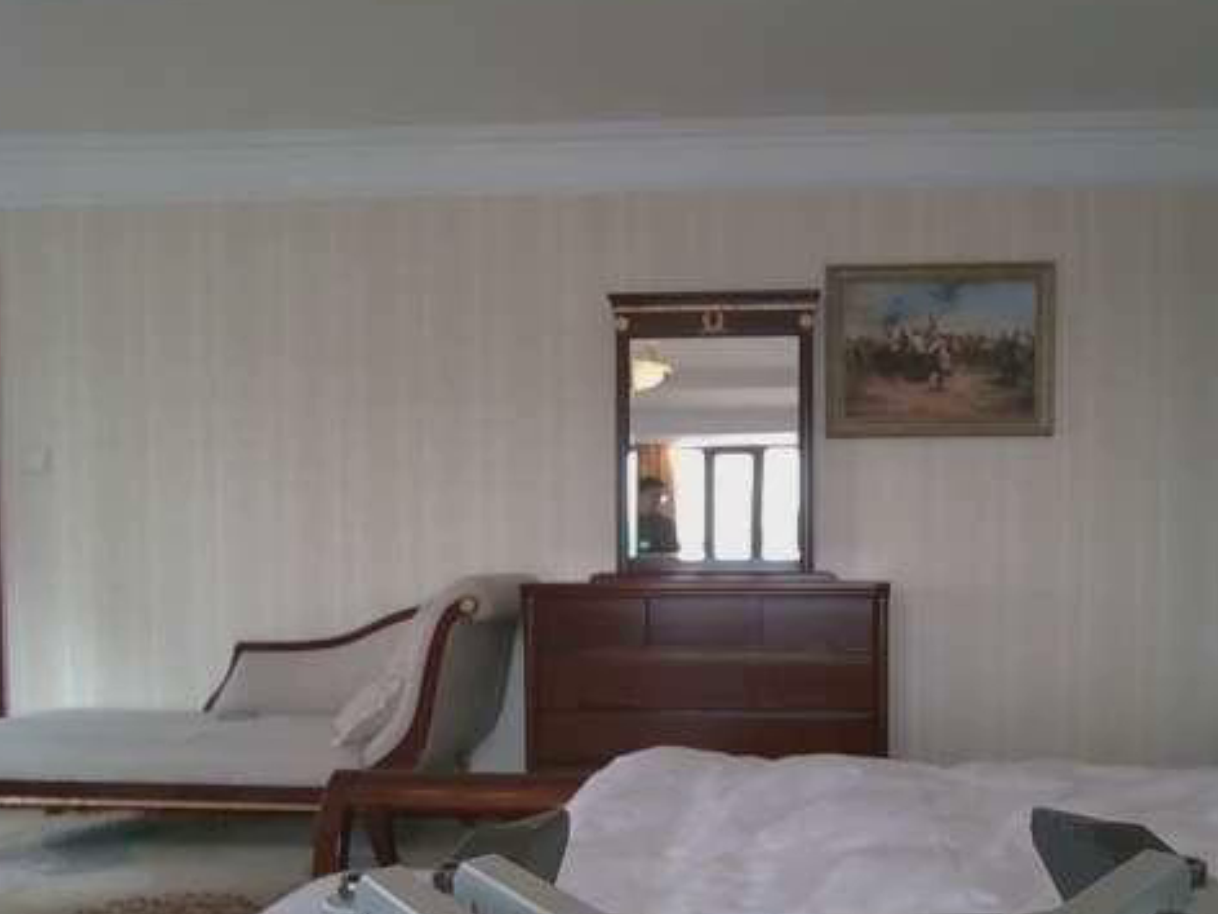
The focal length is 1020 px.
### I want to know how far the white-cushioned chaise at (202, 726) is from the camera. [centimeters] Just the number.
336.4

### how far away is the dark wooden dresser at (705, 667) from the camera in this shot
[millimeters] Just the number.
3178

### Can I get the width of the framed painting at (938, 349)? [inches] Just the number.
31.3

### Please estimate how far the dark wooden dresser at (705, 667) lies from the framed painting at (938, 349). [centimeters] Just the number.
140.4

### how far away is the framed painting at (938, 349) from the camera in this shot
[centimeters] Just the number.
356.9

